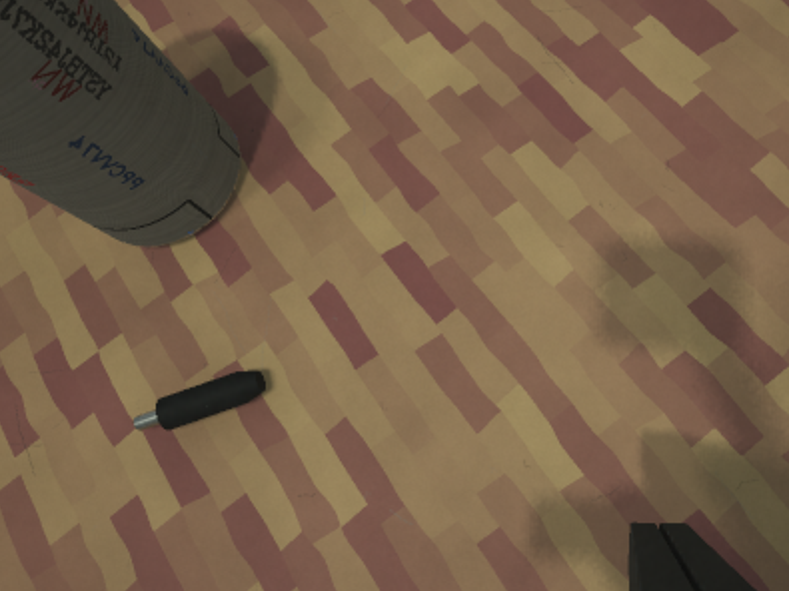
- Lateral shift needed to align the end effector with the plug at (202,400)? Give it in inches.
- 5 inches left
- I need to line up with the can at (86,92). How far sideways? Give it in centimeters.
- 15 centimeters left
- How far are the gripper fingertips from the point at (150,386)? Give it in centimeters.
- 20 centimeters
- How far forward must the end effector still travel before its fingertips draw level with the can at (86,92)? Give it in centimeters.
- 7 centimeters
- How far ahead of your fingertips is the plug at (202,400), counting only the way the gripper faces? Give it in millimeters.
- 96 millimeters
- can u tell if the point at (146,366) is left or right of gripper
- left
